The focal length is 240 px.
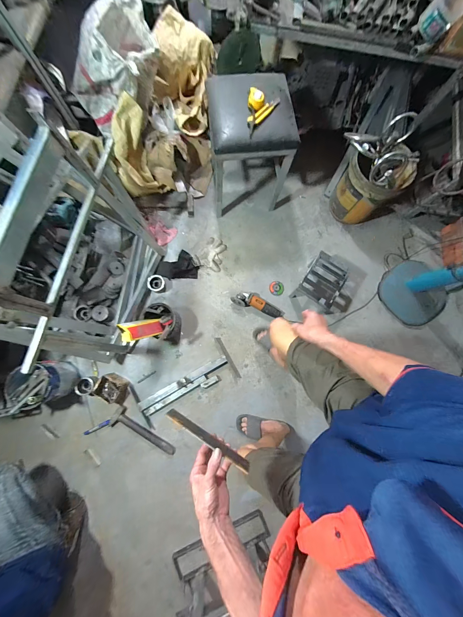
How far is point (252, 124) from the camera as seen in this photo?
0.95m

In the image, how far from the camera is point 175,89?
1.27 m

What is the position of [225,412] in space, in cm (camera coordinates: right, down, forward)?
(-3.0, 55.2, 126.7)

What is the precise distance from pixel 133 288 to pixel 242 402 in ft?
2.83

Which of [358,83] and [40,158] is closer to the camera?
[40,158]

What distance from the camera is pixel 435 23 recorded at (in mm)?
917

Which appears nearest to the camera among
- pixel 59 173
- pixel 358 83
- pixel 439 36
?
pixel 59 173

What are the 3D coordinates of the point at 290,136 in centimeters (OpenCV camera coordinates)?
(24.4, -70.6, 98.2)

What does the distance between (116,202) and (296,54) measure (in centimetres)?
149.4

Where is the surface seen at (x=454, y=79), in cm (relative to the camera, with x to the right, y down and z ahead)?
(102.0, -105.2, 109.6)

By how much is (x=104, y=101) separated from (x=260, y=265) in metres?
1.14

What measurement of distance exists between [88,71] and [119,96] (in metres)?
0.14

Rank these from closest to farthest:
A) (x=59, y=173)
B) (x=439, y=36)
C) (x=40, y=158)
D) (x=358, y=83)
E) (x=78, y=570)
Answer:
(x=40, y=158) < (x=59, y=173) < (x=439, y=36) < (x=78, y=570) < (x=358, y=83)

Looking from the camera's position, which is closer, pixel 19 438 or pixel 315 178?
pixel 19 438

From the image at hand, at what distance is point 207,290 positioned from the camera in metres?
1.38

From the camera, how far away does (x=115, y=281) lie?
1343 millimetres

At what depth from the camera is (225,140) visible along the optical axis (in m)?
0.97

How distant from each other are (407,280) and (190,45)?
5.496 ft

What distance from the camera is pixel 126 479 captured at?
3.988ft

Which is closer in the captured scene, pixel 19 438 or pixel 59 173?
pixel 59 173

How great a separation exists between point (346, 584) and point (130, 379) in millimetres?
1278

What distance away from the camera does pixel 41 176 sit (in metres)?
0.64

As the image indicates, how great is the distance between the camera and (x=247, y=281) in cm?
139.1
